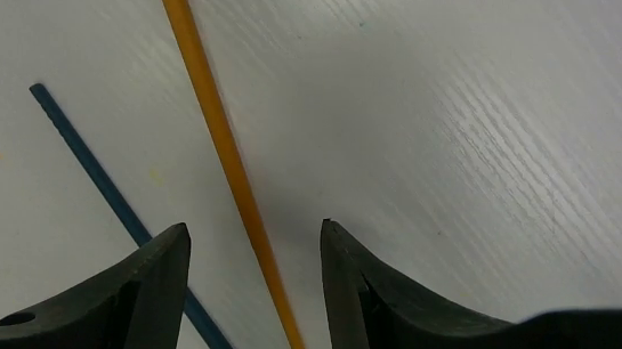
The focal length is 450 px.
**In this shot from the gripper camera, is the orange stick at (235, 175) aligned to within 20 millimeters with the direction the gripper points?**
yes

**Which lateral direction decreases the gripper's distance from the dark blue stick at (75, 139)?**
left

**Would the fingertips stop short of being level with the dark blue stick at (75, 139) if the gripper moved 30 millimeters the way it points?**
yes

